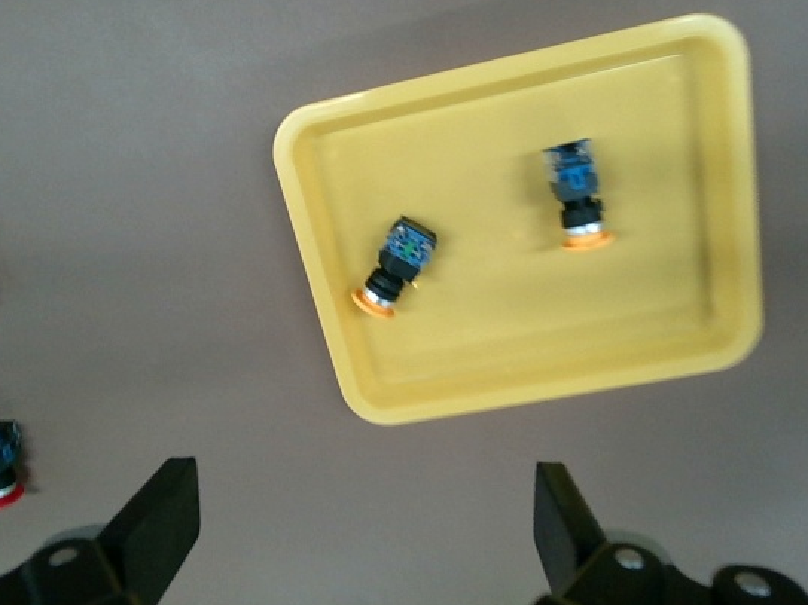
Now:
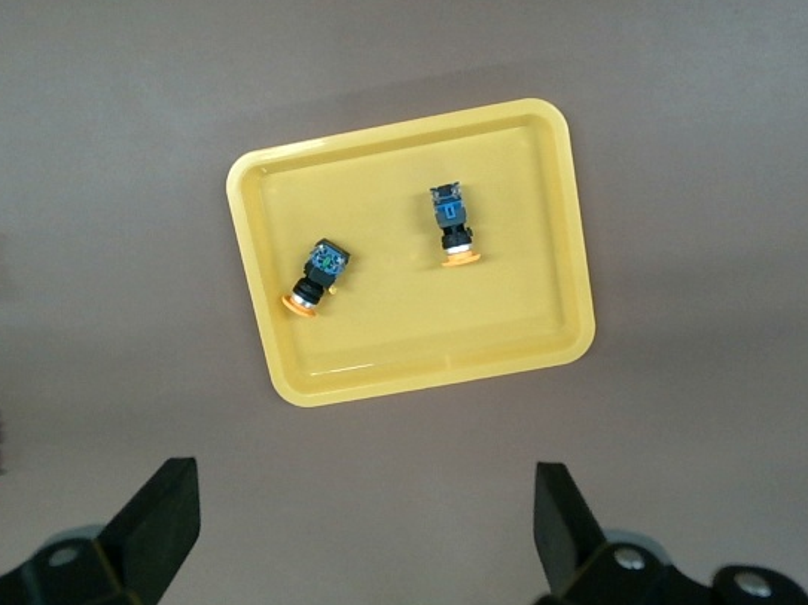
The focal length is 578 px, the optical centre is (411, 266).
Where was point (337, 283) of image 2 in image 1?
[421, 274]
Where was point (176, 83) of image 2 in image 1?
[197, 14]
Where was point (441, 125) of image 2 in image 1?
[564, 58]
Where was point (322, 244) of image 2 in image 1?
[401, 225]
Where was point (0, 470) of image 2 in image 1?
[34, 488]
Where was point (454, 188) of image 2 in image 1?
[581, 146]
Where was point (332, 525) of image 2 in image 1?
[417, 549]
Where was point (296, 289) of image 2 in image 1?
[370, 283]
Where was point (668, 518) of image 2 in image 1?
out of view
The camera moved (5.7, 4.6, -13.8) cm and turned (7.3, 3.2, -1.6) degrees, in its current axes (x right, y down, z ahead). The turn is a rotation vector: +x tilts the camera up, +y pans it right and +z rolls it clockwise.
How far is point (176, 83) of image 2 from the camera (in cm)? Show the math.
In image 1: (197, 14)
Lens distortion: small
Corrected for the turn = (197, 14) rotated by (-7.3, -3.2, 1.6) degrees = (176, 87)
Shift in y = 87 - 83 = 4 px, too small to triangulate
Estimated depth ≈ 56.9 cm
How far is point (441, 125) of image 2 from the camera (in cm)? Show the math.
In image 1: (564, 58)
Lens distortion: small
Corrected for the turn = (564, 58) rotated by (-7.3, -3.2, 1.6) degrees = (530, 144)
Shift in x = 530 - 441 = 89 px
Pixels from centre = 530 - 411 = 119 px
Depth = (focal length · move right - pixels from centre · move ahead) / shift = (578 · 5.7 - 119 · (-13.8)) / 89 = (3294.6 - (-1642.2)) / 89 = 4936.8 / 89 = 55.5 cm
